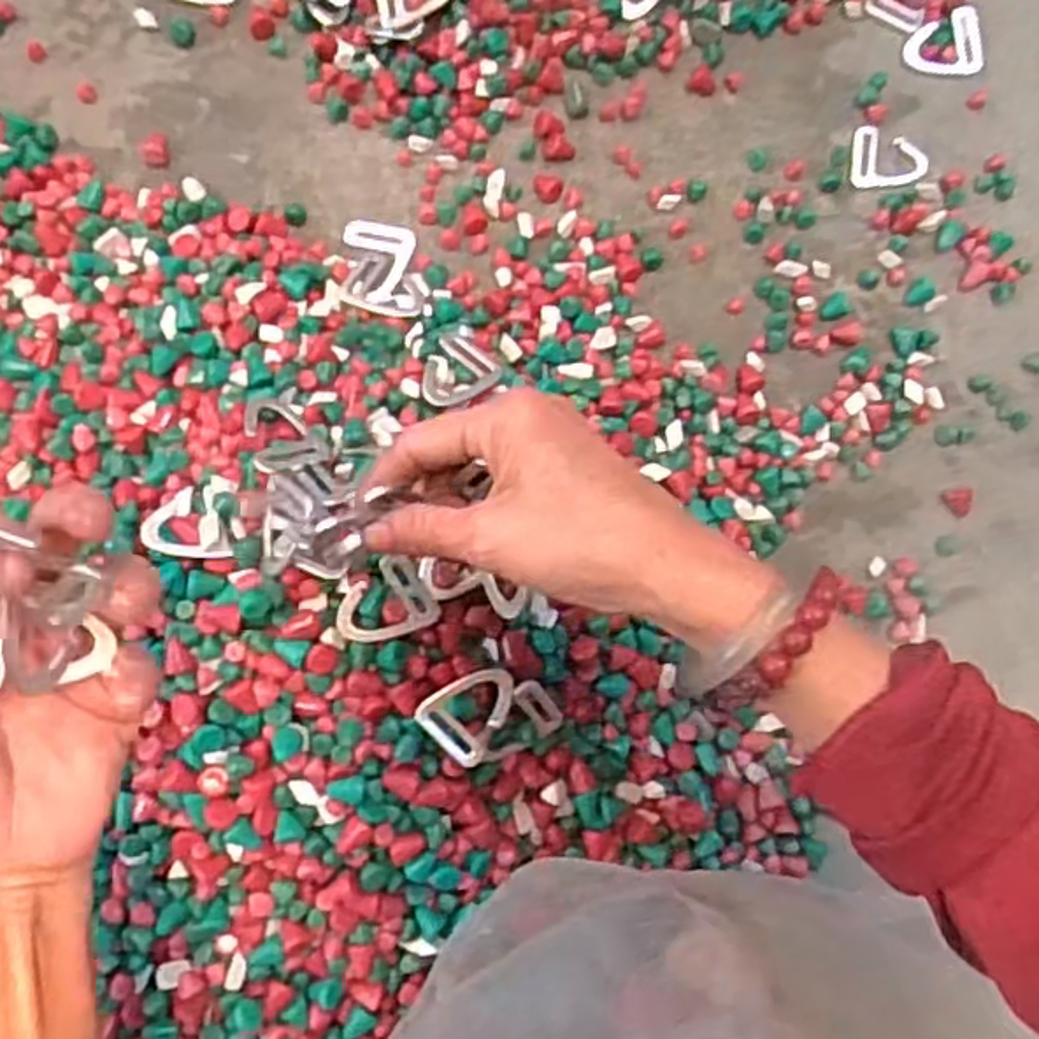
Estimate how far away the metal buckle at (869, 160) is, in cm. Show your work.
Edges: (850, 160), (929, 160)
True size: about 4.5 cm
Size in the image = 929 - 850 = 79 px
Focal length: about 1010 px
Distance from the camera = focal length * true size / size in the image = 1010 * 4.5 / 79 = 57.5 cm
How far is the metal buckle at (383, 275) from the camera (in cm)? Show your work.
Edges: (384, 223), (384, 316)
True size: about 5.0 cm
Size in the image = 316 - 223 = 93 px
Distance from the camera = focal length * true size / size in the image = 1010 * 5.0 / 93 = 54.3 cm
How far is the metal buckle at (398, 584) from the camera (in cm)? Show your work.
Edges: (338, 610), (441, 610)
True size: about 4.6 cm
Size in the image = 441 - 338 = 103 px
Distance from the camera = focal length * true size / size in the image = 1010 * 4.6 / 103 = 45.1 cm
